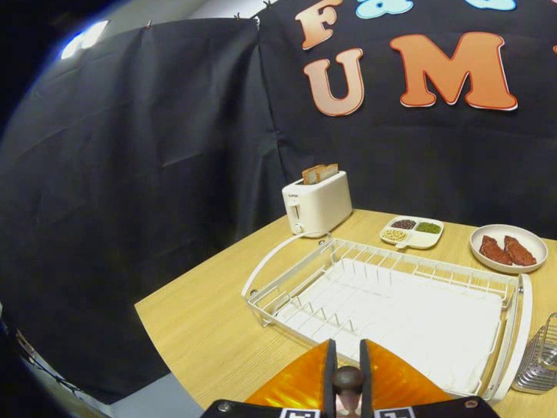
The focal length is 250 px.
In camera coordinates, the spoon at column 346, row 384 has a depth of 8 cm.
A string stretched from the round white bowl at column 508, row 247 to the white divided dish at column 414, row 232 would measure 24 cm.
The distance between the lens and the dish rack at column 385, row 298 is 38 cm.
A string stretched from the spoon at column 346, row 384 to the dish rack at column 385, row 298 would measure 35 cm.
Looking through the camera, the round white bowl at column 508, row 247 is about 37 cm away.
The picture puts the surface at column 460, row 218 at a depth of 61 cm.
Going straight from the surface at column 400, row 135 to the white boxy toaster at column 318, row 204 covers 37 cm.
The distance from the camera to the surface at column 400, row 135 is 69 cm.
